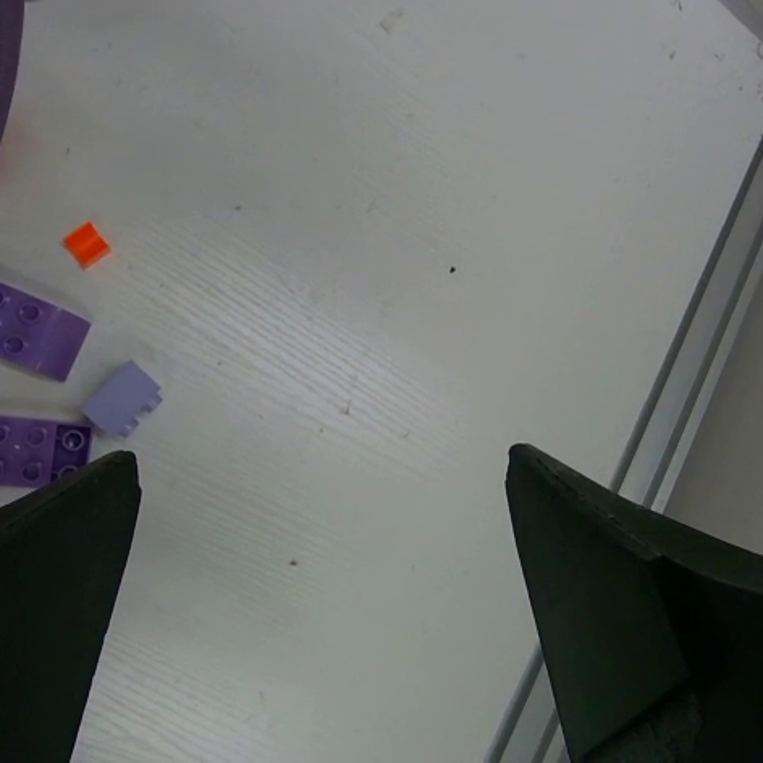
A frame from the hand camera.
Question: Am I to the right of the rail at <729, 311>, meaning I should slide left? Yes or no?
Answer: no

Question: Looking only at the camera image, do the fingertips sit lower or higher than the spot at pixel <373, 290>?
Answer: lower

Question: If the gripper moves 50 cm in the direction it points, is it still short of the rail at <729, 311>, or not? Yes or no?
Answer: no

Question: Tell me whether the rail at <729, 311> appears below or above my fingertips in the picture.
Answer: above

